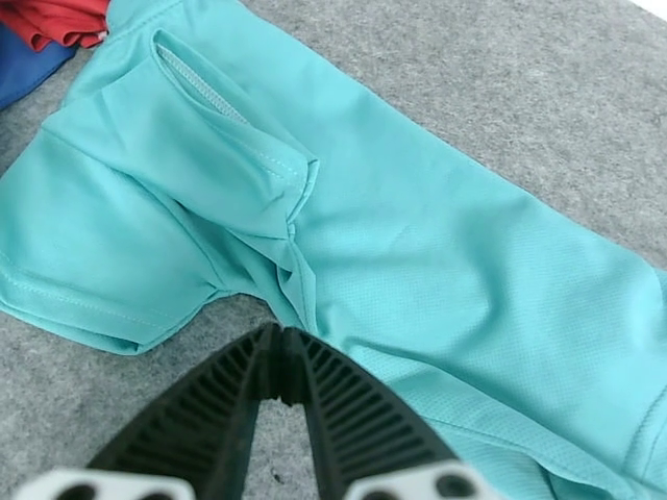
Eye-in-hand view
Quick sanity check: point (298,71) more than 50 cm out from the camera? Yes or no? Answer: no
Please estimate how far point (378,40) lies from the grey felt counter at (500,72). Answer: about 8.1 cm
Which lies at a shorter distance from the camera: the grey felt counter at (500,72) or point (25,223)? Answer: point (25,223)
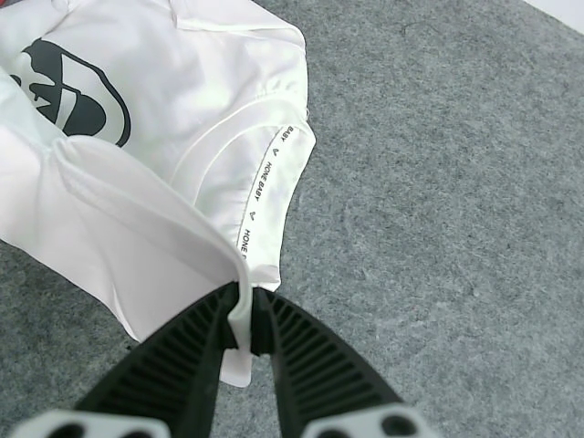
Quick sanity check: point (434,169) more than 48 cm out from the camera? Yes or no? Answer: no
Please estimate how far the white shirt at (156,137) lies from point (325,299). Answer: about 13.5 cm
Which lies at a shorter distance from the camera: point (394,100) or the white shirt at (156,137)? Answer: the white shirt at (156,137)
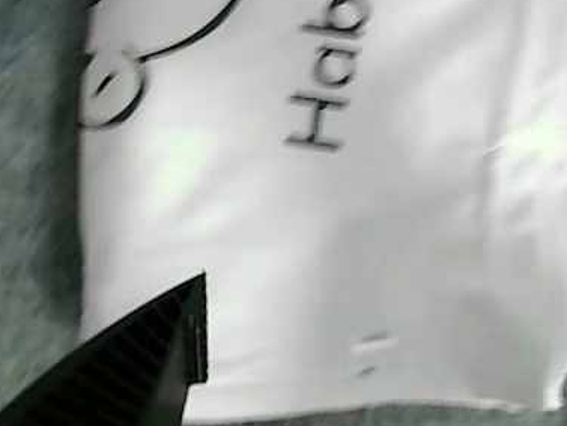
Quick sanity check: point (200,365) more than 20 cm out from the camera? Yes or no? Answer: no
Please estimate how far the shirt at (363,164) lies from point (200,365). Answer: about 9.9 cm
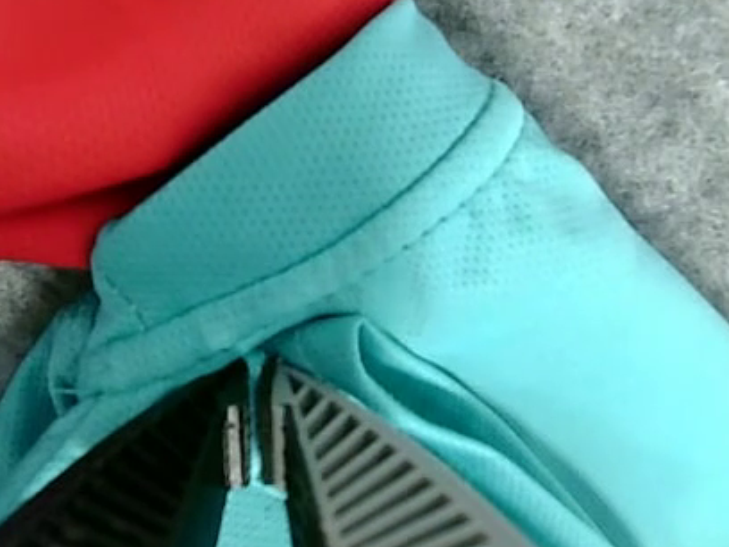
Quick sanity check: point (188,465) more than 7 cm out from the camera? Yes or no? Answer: yes
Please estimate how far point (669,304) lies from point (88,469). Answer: about 9.0 cm
